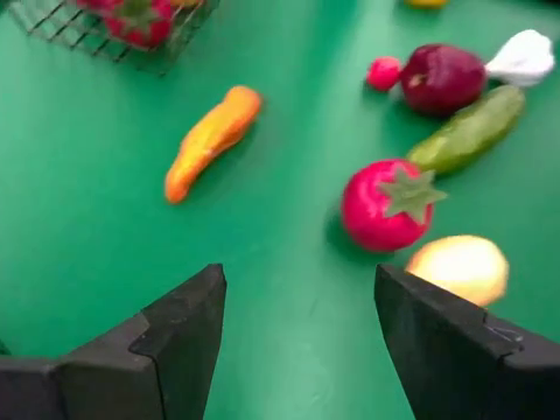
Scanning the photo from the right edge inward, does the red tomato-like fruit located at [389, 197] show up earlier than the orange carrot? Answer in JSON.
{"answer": "yes"}
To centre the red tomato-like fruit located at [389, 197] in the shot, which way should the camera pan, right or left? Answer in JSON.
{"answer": "right"}
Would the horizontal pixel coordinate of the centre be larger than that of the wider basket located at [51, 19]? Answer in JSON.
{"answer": "yes"}
